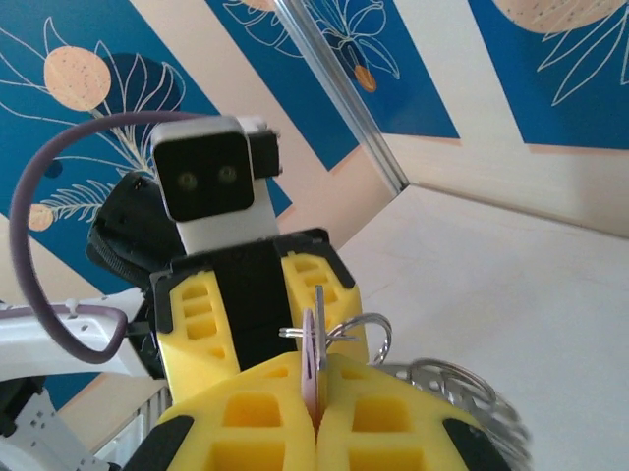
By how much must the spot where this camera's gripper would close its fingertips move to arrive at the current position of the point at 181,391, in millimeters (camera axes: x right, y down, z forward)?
(-46, 19, 37)

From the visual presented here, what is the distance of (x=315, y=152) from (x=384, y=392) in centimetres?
81.3

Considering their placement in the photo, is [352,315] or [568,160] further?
[568,160]

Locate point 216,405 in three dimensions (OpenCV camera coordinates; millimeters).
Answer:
(-17, 30, 67)

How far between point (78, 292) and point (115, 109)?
362 mm

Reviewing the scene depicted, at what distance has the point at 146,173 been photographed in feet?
2.430

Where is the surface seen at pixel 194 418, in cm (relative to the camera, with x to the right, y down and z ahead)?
(-1.9, 3.0, 6.3)

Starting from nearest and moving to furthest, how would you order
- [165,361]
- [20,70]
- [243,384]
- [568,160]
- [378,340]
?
[243,384] → [165,361] → [568,160] → [378,340] → [20,70]

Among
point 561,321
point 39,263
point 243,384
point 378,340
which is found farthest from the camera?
point 39,263

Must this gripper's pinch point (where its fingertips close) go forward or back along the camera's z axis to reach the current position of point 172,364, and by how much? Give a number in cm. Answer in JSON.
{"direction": "forward", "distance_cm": 3.7}

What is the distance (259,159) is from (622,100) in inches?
15.72

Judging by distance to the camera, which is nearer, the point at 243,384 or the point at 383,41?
the point at 243,384

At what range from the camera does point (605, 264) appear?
472mm

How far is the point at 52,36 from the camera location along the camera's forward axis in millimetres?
635

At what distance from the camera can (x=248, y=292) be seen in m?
0.194

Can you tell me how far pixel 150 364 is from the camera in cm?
29.9

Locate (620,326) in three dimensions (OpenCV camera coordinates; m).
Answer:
(0.332, 0.098, 0.412)

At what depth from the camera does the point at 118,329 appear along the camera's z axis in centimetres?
29.6

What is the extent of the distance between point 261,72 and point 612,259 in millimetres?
662

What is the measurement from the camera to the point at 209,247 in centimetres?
19.9

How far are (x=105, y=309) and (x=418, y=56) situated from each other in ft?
1.752

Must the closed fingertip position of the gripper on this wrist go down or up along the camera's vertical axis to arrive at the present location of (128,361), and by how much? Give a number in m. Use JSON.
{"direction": "down", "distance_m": 0.065}

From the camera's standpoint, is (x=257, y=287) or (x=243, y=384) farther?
(x=257, y=287)

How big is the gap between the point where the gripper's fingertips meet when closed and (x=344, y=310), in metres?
0.051

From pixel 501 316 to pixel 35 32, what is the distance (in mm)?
836

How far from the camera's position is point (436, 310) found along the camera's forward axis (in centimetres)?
57.5

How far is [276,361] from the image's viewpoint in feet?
0.281
